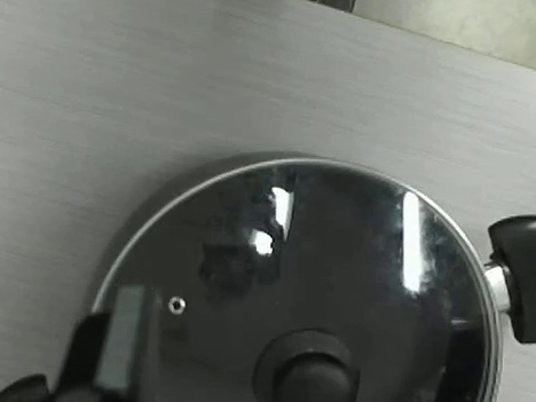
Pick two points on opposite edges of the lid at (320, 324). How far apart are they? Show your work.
True size ≈ 23.3 cm
Endpoints: (129, 242), (491, 398)
Apparent size = sqrt((491 - 129)^2 + (398 - 242)^2) = 394 px
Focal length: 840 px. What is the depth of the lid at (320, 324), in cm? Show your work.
Distance = focal length * true size / apparent size = 840 * 23.3 / 394 = 49.7 cm
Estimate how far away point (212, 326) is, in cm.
48.9
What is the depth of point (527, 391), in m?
0.634
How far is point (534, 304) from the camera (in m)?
0.492
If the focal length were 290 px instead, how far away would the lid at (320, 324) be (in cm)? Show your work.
Distance = focal length * true size / apparent size = 290 * 23.3 / 394 = 17.1 cm
